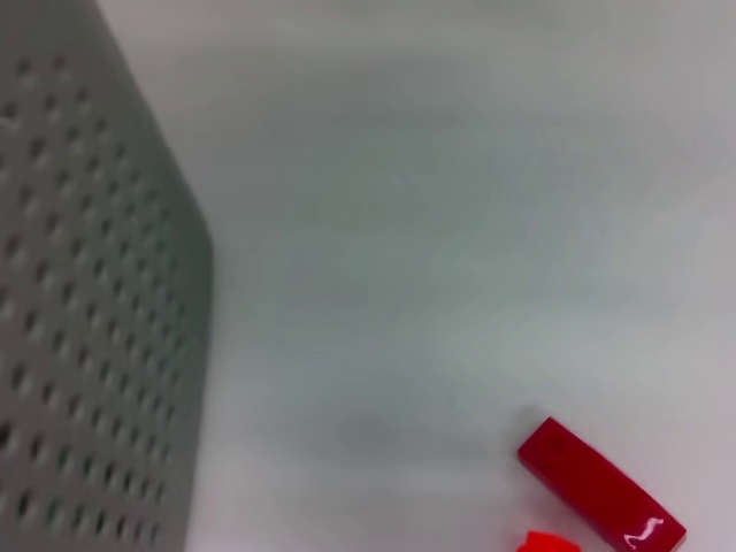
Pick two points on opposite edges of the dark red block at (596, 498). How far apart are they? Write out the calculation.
True size ≈ 1.7 cm
Edges: (582, 515), (620, 471)
Size in pixels = √((620 − 582)² + (515 − 471)²) = 58 px
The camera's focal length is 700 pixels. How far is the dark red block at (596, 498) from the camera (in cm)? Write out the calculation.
Distance from the camera = focal length × true size ÷ size in pixels = 700 × 1.7 ÷ 58 = 20.5 cm
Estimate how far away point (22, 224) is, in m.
0.126
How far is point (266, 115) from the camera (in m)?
0.283
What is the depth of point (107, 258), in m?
0.158
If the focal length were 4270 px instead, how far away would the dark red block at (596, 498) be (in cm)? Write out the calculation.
Distance from the camera = focal length × true size ÷ size in pixels = 4270 × 1.7 ÷ 58 = 125.2 cm
